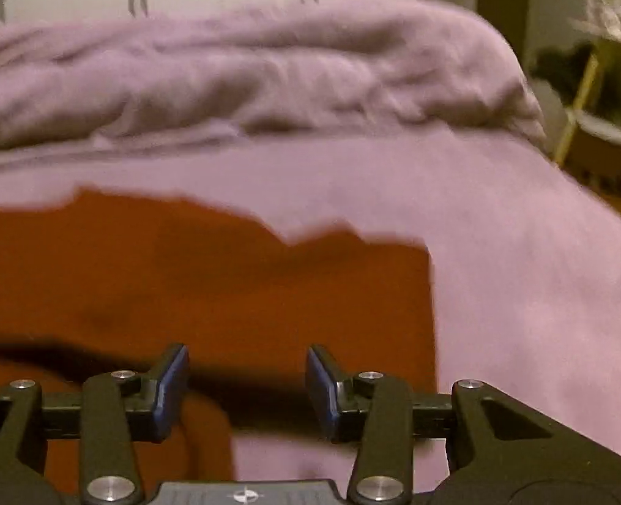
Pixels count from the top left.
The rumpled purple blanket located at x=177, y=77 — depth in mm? Close to 532 mm.
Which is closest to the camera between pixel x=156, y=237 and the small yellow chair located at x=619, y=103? It's pixel x=156, y=237.
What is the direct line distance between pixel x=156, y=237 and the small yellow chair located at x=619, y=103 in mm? I get 2270 mm.
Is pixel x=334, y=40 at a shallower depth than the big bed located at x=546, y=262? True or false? false
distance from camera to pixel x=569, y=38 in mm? 2151 mm, roughly.
